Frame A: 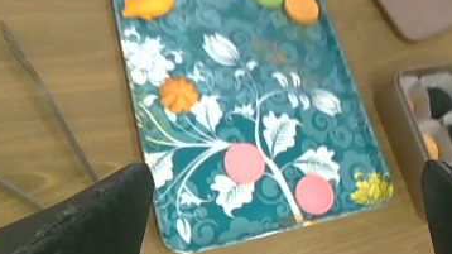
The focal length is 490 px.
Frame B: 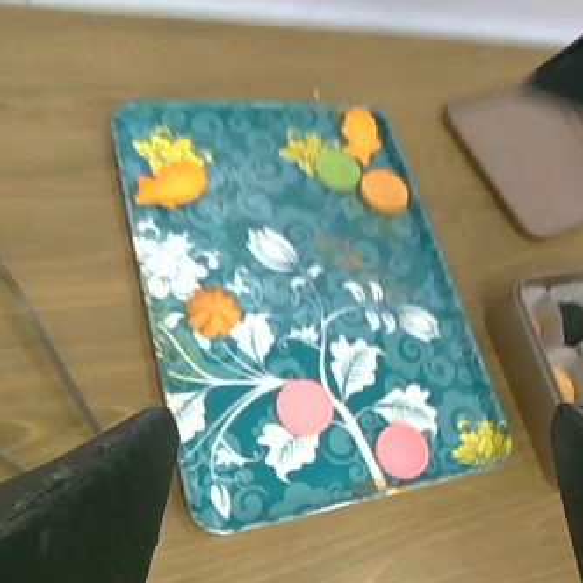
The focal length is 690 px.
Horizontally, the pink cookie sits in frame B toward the right.
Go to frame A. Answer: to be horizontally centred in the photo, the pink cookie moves left.
